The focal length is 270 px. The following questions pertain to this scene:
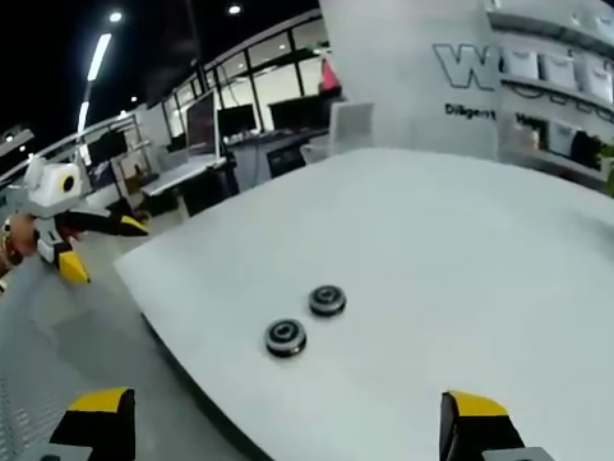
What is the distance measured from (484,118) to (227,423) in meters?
2.76

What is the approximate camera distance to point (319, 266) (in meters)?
0.40

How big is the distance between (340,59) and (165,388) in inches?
112.53

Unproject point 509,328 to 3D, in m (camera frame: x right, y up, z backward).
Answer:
(0.231, -0.100, -0.224)

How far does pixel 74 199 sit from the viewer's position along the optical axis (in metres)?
0.27

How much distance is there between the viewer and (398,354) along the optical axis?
233 millimetres

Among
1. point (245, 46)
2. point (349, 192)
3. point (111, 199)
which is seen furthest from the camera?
point (245, 46)

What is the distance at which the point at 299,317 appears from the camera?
0.30 meters

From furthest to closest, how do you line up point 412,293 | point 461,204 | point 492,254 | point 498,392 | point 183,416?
point 461,204 > point 492,254 > point 412,293 > point 183,416 > point 498,392

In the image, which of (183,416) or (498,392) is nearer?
(498,392)

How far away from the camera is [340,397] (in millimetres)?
200

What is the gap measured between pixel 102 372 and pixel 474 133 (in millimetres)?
1502

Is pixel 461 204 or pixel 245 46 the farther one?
pixel 245 46

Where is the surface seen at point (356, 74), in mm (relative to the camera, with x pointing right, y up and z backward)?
(503, 1534, -2297)

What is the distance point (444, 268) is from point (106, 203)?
157.86 inches

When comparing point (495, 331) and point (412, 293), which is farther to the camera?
point (412, 293)

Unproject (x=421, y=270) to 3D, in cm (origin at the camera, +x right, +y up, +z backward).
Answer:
(16.1, -5.2, -35.0)

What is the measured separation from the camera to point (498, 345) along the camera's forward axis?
0.21 m

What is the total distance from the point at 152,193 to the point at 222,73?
449.2cm

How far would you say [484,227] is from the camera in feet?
1.42

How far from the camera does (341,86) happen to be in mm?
2413

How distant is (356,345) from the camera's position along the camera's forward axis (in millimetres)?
253

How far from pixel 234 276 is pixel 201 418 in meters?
0.23
